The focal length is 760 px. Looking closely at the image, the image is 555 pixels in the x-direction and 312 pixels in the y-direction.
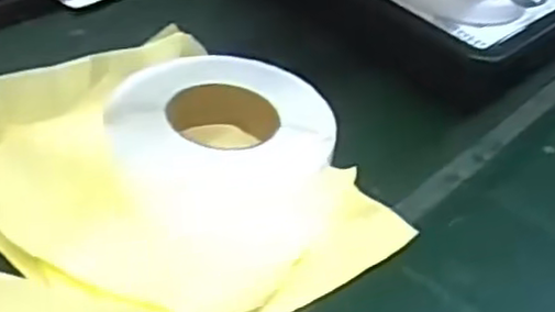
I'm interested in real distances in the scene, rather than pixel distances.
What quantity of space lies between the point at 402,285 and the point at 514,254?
0.301 ft

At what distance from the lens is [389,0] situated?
0.659m

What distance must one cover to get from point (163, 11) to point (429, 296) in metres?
0.401

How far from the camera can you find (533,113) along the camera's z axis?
0.655m

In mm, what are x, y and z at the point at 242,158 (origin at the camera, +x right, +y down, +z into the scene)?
(-24, 2, 538)

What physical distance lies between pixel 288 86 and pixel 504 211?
0.190m

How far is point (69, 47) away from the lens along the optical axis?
691mm

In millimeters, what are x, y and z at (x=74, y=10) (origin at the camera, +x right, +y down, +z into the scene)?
(-186, -135, 720)

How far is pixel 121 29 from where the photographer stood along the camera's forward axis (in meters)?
0.716

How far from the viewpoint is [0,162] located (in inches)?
19.45

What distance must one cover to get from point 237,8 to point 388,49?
17.2 cm

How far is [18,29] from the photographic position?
2.292ft

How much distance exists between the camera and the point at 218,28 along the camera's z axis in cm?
73.5

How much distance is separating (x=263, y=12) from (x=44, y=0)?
20.3 cm

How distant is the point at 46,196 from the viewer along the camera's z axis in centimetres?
49.1

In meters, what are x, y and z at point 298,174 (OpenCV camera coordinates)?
(0.016, 0.013, 0.534)

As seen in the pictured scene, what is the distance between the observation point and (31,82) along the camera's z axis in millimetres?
583

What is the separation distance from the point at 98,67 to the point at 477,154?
31.3 cm
